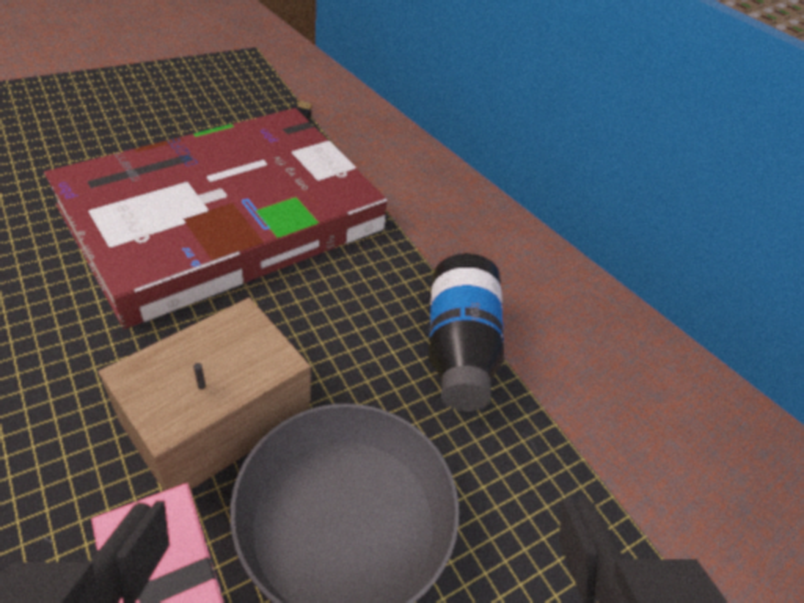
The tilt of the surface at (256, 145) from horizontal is 0 deg.
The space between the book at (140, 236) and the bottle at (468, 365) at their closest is 77 millimeters.
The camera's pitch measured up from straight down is 42 deg.
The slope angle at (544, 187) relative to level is 90 deg.
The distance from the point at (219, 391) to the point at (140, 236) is 157 millimeters.
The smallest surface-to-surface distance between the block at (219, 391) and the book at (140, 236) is 57 millimeters.
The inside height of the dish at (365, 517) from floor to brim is 27 millimeters.
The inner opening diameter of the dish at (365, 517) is 112 millimeters.
